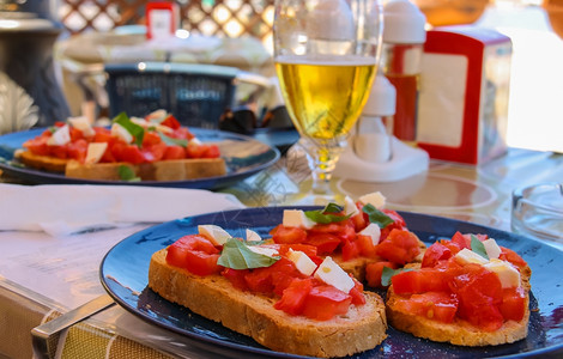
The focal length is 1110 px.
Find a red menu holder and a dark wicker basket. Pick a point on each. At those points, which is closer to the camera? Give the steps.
Red menu holder: pixel (464, 93), depth ≈ 106.4 cm
Dark wicker basket: pixel (171, 90), depth ≈ 166.5 cm
Comparison: 106.4 < 166.5
Closer: red menu holder
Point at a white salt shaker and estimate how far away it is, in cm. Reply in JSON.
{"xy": [376, 123], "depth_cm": 101.3}
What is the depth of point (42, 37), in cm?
137.8
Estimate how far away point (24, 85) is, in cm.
141.1
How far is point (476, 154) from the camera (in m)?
1.068
